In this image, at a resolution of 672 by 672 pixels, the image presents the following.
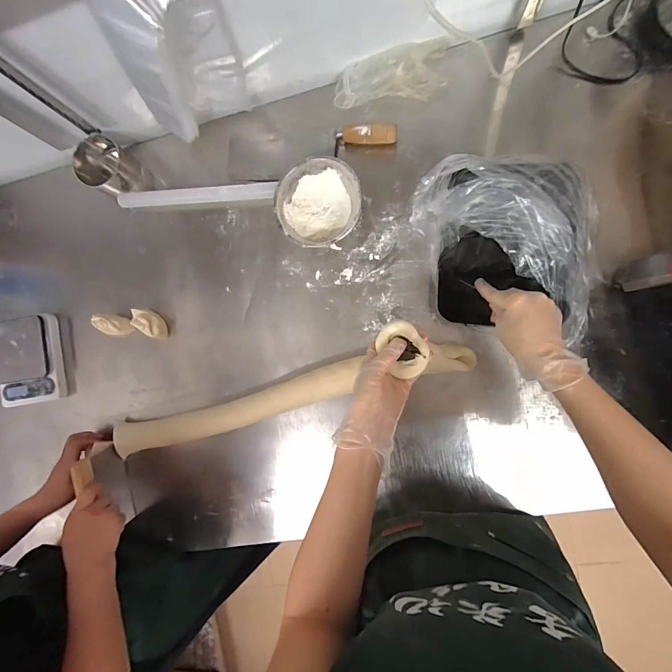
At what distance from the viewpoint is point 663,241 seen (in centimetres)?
63.3

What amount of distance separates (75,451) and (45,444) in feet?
0.428

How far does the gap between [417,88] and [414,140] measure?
0.076 metres

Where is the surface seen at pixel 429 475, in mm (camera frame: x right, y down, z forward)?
(160, 241, 573)

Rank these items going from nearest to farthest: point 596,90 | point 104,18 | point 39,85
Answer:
point 104,18 < point 39,85 < point 596,90

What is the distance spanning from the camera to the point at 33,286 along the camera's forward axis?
0.727 metres

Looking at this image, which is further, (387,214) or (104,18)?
(387,214)

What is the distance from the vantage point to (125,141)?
0.635 m

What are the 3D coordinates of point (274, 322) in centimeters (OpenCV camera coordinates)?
(-11.5, -2.5, 61.7)

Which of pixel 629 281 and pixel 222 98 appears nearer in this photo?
pixel 629 281

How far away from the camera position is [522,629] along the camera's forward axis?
10.38 inches

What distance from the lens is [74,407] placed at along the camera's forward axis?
2.218 feet

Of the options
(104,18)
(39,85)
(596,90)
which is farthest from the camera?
(596,90)

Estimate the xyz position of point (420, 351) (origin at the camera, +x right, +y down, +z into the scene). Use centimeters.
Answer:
(11.2, 2.1, 44.2)

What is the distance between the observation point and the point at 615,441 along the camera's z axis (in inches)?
13.12

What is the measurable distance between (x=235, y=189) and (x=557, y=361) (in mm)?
568

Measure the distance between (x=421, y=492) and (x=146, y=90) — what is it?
2.568 ft

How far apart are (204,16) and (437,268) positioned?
1.547ft

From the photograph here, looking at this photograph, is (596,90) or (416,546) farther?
(596,90)

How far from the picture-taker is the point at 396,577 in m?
0.421

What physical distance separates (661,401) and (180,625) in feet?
2.909

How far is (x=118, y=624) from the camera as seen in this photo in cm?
45.3

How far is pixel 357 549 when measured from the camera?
37.0 cm
